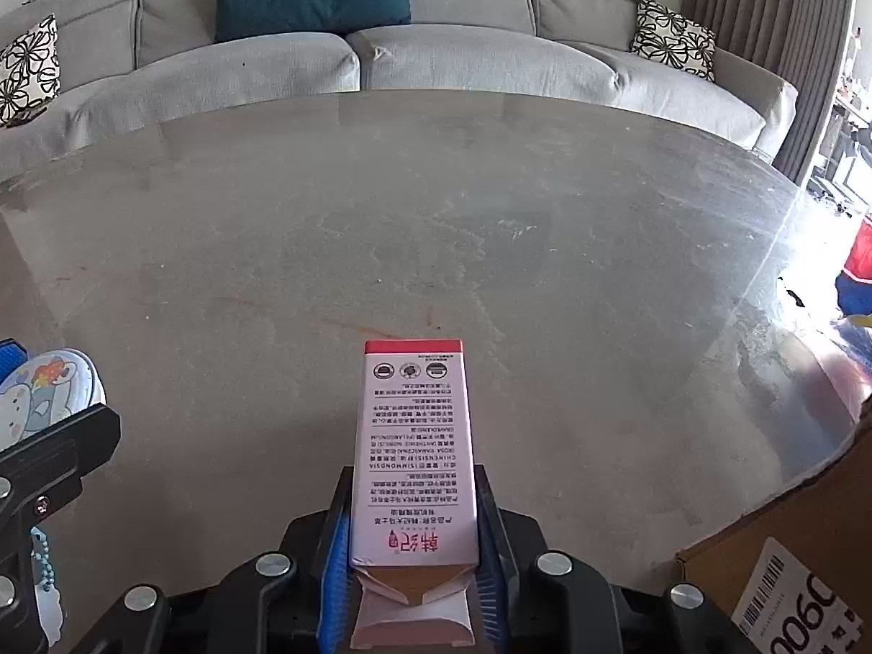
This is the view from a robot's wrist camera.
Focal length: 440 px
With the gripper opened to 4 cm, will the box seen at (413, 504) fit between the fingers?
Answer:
yes
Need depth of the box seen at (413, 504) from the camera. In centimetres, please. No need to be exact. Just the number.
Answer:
10
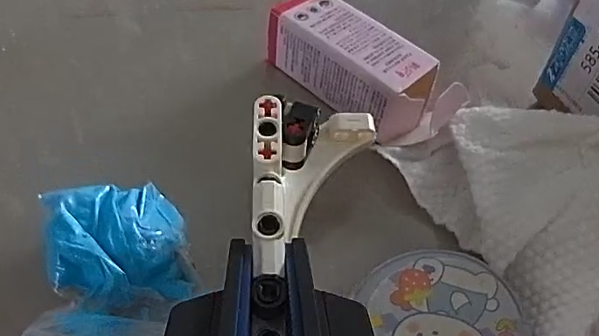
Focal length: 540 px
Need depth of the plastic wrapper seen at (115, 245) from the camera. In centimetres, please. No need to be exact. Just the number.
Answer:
15
